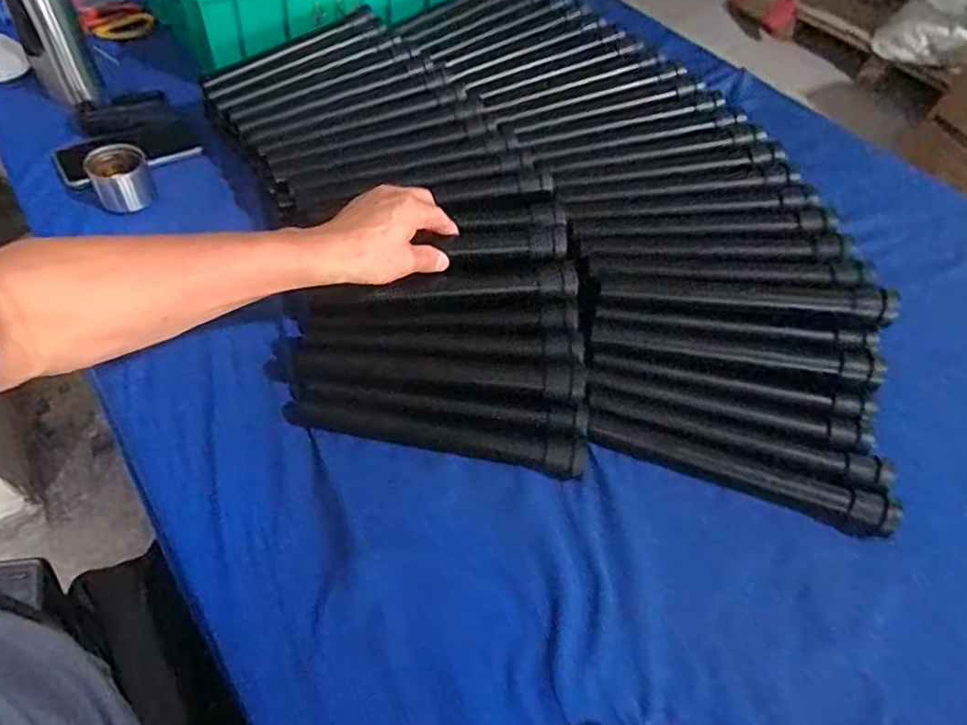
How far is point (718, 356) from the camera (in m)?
0.54
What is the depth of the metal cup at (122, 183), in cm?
68.5
